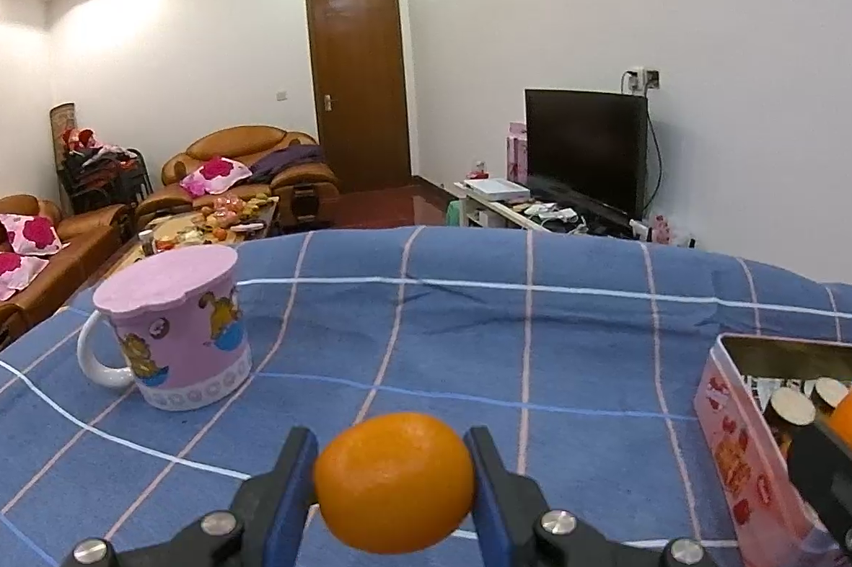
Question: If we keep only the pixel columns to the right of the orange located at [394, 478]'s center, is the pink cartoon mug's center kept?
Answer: no

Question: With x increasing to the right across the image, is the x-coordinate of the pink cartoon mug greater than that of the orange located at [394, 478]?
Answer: no

